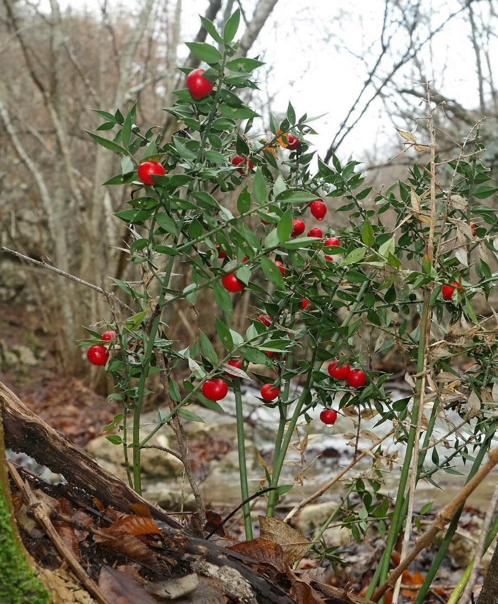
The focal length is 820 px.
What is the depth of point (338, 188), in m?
0.44
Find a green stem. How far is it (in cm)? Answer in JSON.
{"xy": [406, 464], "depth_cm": 40.7}
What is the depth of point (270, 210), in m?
0.38
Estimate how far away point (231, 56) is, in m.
0.36
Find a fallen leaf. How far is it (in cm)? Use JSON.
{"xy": [284, 537], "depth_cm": 42.3}
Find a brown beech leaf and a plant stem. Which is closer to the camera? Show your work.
Brown beech leaf: pixel (131, 548), depth ≈ 37.2 cm
Plant stem: pixel (243, 459), depth ≈ 44.5 cm
Depths: 37.2 < 44.5
Closer: brown beech leaf
